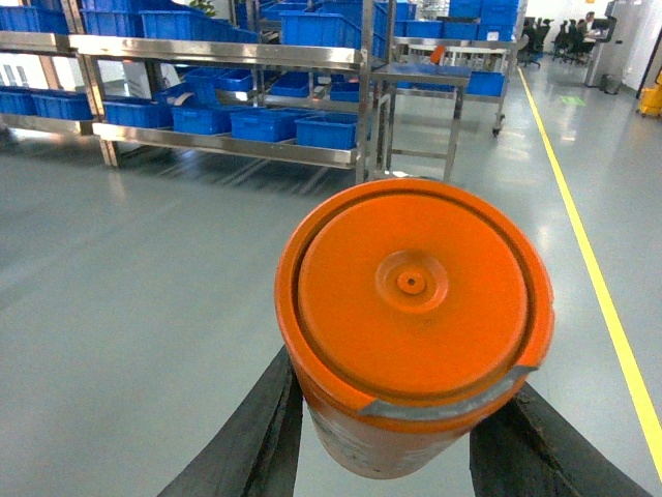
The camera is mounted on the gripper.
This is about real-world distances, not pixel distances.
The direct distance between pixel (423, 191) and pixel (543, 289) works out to 2.6 cm.
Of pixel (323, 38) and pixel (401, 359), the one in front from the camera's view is pixel (401, 359).
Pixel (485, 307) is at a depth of 6.5 cm.
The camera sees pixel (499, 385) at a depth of 6.1 cm.
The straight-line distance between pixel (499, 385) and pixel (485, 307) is 1.2 cm.
